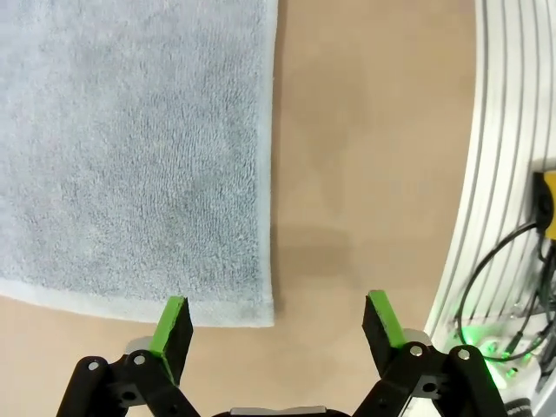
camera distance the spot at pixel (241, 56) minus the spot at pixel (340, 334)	-6 cm.
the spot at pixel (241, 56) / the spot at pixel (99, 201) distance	12 cm.
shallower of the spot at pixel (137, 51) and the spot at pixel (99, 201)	The spot at pixel (137, 51).
